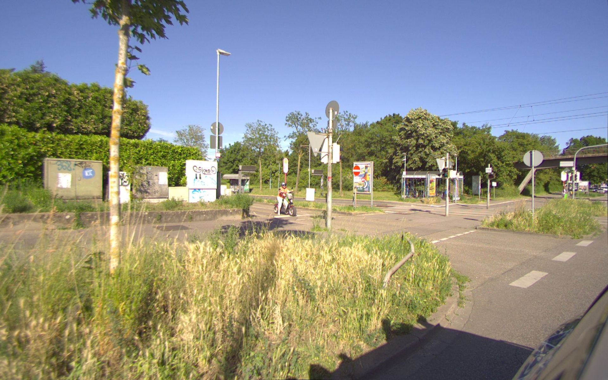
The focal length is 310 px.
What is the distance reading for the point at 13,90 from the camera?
9.60 metres

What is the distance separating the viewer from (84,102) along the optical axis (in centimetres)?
1101

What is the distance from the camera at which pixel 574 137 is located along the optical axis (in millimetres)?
67062

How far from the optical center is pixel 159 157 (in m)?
11.5

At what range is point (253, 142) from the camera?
44.8 metres

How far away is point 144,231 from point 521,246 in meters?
9.90

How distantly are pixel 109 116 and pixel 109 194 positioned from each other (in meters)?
2.93

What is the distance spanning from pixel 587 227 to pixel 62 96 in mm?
18431

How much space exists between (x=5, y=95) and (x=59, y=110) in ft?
4.31

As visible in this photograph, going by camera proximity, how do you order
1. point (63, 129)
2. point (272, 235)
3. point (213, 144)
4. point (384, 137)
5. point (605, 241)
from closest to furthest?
point (272, 235), point (605, 241), point (63, 129), point (213, 144), point (384, 137)

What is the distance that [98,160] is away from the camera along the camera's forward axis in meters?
9.90

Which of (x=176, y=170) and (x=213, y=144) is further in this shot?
(x=213, y=144)

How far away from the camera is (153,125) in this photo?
12.9 meters

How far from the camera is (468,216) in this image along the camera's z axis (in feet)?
55.8

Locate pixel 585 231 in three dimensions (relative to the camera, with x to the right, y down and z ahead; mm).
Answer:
(9681, 1460, 10637)

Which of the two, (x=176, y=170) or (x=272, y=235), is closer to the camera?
(x=272, y=235)

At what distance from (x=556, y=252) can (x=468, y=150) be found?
40992mm

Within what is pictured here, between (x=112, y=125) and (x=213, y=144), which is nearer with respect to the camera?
(x=112, y=125)

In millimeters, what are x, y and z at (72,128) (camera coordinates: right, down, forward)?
(-7850, -1936, 10848)

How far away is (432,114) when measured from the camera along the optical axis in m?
39.2

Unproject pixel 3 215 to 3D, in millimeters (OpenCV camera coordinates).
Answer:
(-1911, 177, 2023)

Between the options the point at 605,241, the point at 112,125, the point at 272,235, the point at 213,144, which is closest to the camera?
the point at 272,235

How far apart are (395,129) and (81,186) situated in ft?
138
